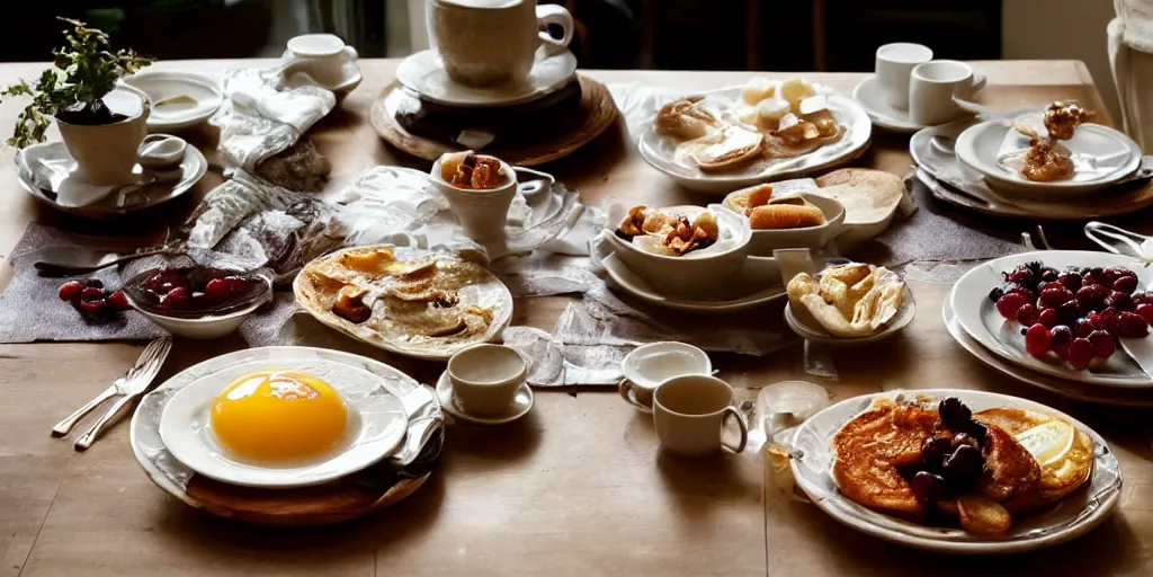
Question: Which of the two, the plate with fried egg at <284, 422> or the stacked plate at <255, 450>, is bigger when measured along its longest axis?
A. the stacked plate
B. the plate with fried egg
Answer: A

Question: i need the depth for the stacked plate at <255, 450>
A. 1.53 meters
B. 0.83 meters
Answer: A

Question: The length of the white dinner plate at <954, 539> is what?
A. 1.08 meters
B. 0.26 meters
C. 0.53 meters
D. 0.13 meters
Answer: B

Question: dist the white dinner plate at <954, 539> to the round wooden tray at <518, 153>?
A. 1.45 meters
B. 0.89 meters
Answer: B

